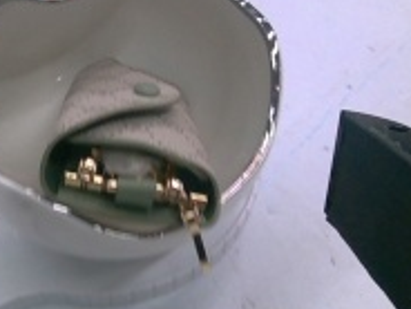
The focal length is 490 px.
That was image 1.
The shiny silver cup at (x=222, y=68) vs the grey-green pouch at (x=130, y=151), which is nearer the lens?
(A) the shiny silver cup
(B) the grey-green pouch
(B) the grey-green pouch
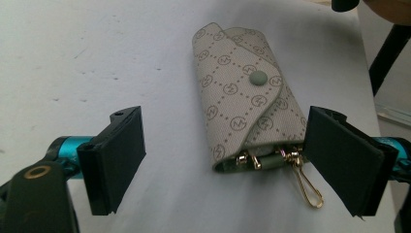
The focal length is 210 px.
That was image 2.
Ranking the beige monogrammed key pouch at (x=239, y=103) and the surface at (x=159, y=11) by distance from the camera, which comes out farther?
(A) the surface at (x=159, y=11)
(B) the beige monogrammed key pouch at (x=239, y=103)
(A) the surface at (x=159, y=11)
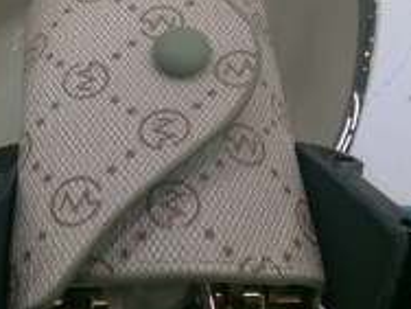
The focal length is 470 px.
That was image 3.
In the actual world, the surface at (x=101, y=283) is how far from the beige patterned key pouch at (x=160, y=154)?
26 millimetres
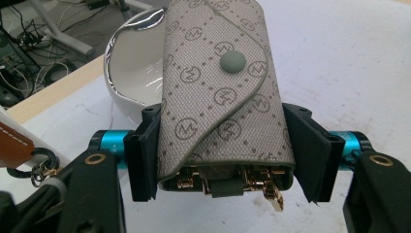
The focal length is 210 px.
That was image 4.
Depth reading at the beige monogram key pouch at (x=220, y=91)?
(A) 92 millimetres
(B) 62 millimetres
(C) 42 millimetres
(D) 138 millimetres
(A) 92 millimetres
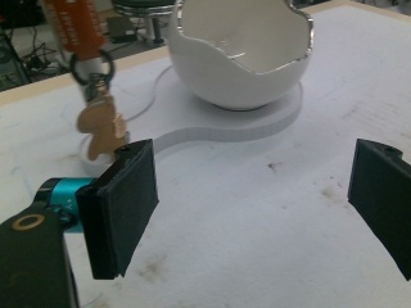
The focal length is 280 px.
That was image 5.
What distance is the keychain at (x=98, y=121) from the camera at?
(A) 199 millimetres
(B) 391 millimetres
(A) 199 millimetres
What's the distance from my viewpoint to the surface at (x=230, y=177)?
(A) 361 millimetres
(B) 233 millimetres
(B) 233 millimetres
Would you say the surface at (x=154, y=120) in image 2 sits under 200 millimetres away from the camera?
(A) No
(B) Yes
(B) Yes
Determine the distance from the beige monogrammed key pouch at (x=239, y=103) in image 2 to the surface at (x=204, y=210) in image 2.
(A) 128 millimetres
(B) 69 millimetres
(B) 69 millimetres
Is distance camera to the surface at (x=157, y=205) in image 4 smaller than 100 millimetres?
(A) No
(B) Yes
(A) No
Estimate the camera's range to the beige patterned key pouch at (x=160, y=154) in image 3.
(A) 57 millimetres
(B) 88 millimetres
(B) 88 millimetres
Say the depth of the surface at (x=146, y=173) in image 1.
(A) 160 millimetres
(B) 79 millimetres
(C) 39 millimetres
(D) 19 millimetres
(A) 160 millimetres
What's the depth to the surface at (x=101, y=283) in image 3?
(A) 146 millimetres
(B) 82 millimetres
(B) 82 millimetres
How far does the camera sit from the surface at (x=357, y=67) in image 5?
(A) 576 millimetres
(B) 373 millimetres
(B) 373 millimetres
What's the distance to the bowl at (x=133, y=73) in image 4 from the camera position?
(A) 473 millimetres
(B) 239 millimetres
(B) 239 millimetres
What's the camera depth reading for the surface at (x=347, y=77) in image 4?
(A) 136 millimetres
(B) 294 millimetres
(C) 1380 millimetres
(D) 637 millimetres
(B) 294 millimetres
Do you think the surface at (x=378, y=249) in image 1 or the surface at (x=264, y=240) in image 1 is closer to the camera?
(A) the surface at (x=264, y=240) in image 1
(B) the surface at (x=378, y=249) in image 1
(B) the surface at (x=378, y=249) in image 1
